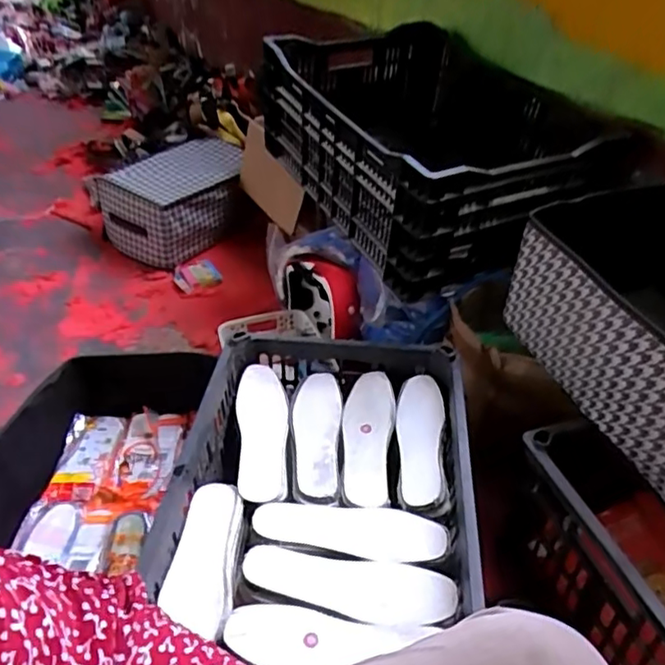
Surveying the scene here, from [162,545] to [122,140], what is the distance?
6.262ft

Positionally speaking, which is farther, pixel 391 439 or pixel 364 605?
pixel 391 439

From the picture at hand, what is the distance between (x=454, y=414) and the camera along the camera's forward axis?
805mm

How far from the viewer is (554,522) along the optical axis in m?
0.788

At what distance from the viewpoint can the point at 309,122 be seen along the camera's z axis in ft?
3.538

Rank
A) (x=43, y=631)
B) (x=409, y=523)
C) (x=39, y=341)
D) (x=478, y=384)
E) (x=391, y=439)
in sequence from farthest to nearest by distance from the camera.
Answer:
(x=39, y=341) > (x=478, y=384) > (x=391, y=439) > (x=409, y=523) > (x=43, y=631)

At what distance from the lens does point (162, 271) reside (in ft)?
5.341

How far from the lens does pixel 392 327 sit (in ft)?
3.642

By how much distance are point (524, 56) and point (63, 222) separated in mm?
1447

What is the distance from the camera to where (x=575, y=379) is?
767 millimetres

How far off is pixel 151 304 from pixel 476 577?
1.143m

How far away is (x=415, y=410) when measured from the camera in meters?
0.855

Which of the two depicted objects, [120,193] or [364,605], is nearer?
[364,605]

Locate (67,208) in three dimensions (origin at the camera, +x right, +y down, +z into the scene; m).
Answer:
(-0.898, -0.419, 2.052)

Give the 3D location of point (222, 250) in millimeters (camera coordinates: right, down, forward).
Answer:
(-305, -227, 1684)

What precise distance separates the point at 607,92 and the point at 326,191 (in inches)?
20.05

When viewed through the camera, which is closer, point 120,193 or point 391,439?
point 391,439

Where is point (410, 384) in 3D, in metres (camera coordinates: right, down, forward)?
(0.116, 0.077, 0.895)

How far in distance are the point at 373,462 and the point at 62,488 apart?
0.515 metres

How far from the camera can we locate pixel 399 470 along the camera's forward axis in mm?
792

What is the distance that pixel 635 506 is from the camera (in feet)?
3.003

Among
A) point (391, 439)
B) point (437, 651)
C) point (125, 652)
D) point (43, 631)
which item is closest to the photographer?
point (43, 631)

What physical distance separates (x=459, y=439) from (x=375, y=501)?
0.424 feet
